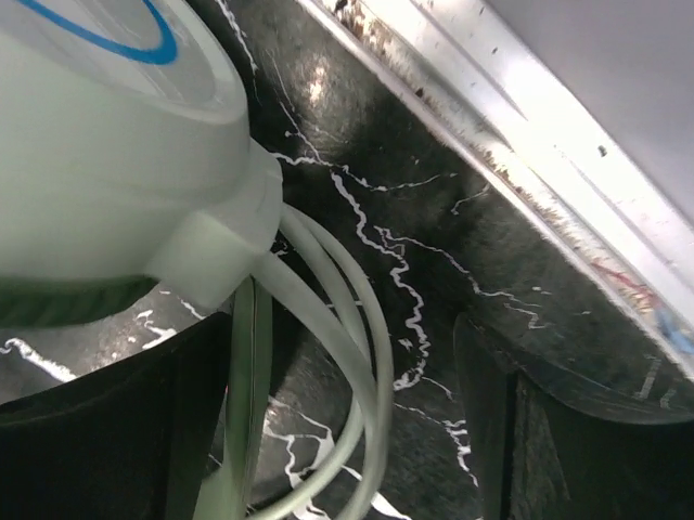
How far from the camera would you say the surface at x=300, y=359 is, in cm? The surface at x=300, y=359 is at a depth of 16.1 centimetres.
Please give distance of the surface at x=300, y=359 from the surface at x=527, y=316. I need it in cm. From the surface at x=300, y=359 to the surface at x=527, y=316 it is 7.7 centimetres.
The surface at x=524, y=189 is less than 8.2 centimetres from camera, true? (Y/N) N.
